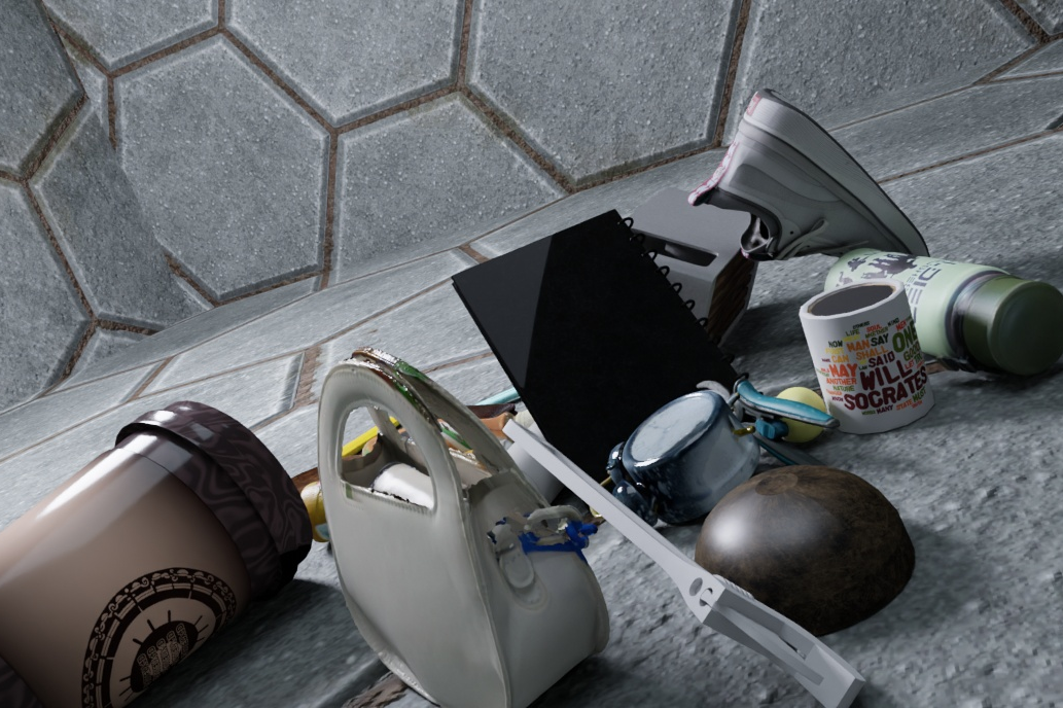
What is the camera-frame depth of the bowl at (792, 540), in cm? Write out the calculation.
Opposite edges: (727, 493), (897, 596)
Physical size across the line of sight: about 10.9 cm
Size in pixels = sqrt((897 - 727)^2 + (596 - 493)^2) = 199 px
Focal length: about 940 px
Depth = focal length * physical size / size in pixels = 940 * 10.9 / 199 = 51.5 cm
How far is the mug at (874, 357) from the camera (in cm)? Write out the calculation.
Opposite edges: (848, 285), (889, 431)
Physical size across the line of sight: about 11.1 cm
Size in pixels = sqrt((889 - 848)^2 + (431 - 285)^2) = 152 px
Depth = focal length * physical size / size in pixels = 940 * 11.1 / 152 = 68.6 cm
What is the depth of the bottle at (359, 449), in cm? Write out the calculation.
Opposite edges: (314, 542), (467, 448)
Physical size across the line of sight: about 14.9 cm
Size in pixels = sqrt((467 - 314)^2 + (542 - 448)^2) = 180 px
Depth = focal length * physical size / size in pixels = 940 * 14.9 / 180 = 77.8 cm
